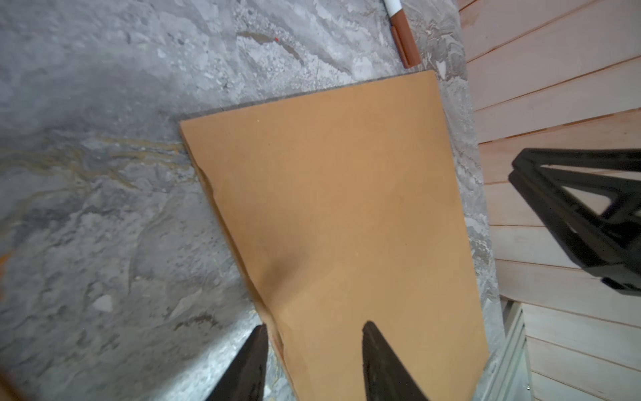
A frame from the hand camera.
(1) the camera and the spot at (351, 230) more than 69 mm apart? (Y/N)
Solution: Y
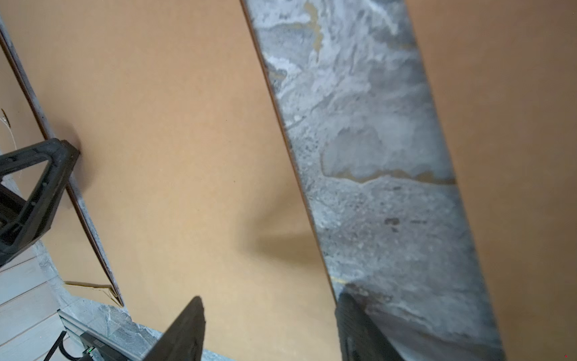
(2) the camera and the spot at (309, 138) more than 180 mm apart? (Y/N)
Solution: N
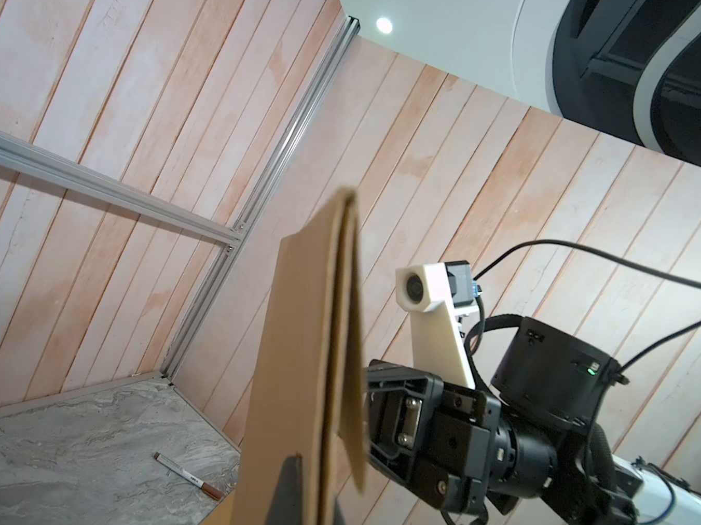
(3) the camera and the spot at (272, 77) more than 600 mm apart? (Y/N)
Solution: Y
